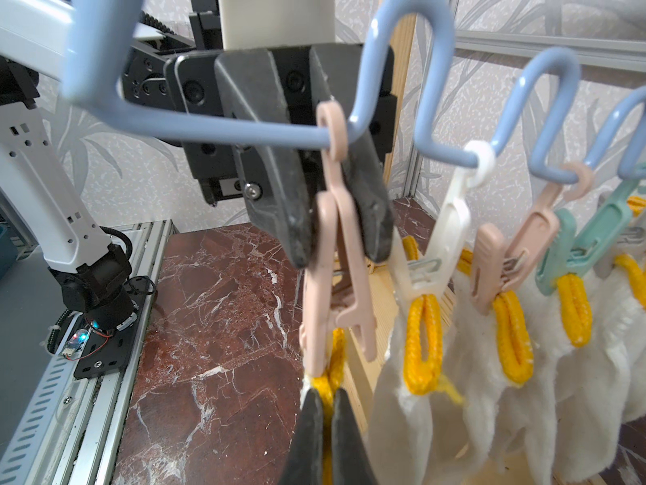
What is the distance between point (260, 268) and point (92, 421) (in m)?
0.339

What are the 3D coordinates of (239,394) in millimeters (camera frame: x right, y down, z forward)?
(-123, 209, 400)

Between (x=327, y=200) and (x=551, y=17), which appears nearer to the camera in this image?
(x=327, y=200)

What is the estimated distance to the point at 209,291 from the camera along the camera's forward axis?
0.552m

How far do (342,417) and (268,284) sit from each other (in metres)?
0.504

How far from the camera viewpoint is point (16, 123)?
11.13 inches

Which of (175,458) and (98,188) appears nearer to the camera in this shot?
(175,458)

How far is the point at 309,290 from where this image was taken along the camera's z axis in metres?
0.080

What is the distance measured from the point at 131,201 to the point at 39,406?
1.473 ft

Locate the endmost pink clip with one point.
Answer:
(338, 234)

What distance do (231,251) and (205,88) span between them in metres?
0.570

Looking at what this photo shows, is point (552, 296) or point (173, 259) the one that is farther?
point (173, 259)

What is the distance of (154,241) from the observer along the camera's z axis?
672mm

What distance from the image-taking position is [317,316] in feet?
0.263

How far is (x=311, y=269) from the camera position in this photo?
0.251ft

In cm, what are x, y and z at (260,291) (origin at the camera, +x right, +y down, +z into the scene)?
(-12.8, 9.3, 55.4)

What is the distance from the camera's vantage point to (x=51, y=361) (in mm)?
431

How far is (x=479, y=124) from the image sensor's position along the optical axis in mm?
623
